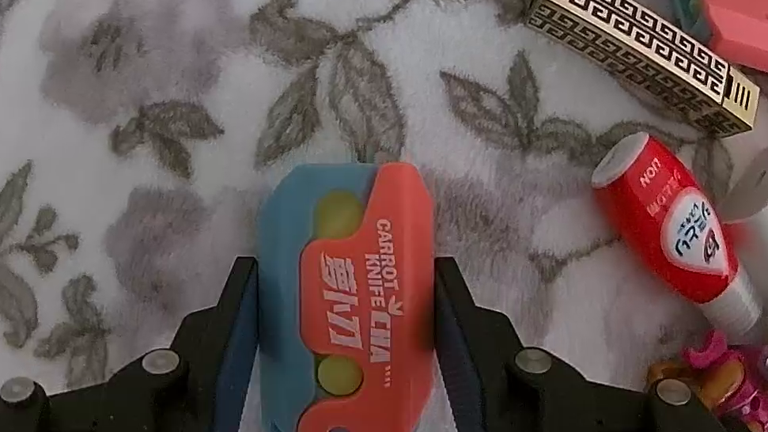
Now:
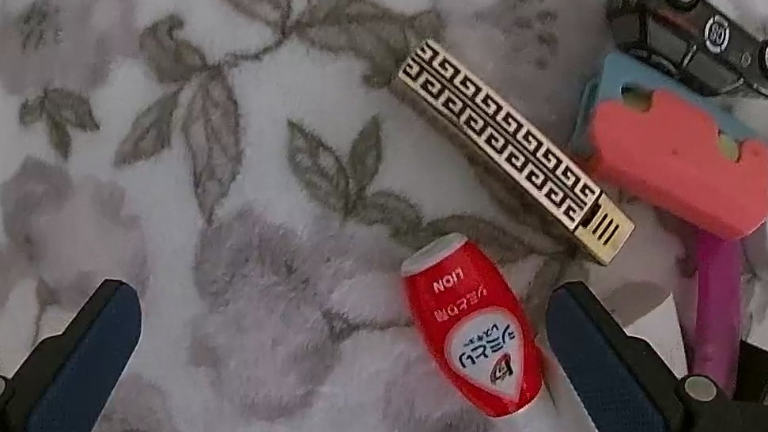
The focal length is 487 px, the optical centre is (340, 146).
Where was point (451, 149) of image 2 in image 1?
[593, 66]
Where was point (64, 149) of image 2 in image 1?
[183, 167]
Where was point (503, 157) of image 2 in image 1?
[653, 51]
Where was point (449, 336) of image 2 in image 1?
[663, 227]
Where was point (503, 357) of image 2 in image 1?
[709, 233]
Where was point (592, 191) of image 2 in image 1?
[723, 65]
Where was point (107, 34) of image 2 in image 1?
[205, 32]
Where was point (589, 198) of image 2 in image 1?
[723, 72]
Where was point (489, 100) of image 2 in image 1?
[625, 3]
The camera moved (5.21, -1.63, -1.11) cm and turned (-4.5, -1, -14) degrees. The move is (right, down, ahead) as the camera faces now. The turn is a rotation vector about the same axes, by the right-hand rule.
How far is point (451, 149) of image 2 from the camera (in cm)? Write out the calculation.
Match in image 1: (593, 66)
Lens distortion: too large to triangulate
Depth by eye ≈ 14.2 cm
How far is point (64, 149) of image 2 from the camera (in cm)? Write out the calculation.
Match in image 1: (183, 167)
Lens distortion: too large to triangulate
Depth by eye ≈ 14.6 cm
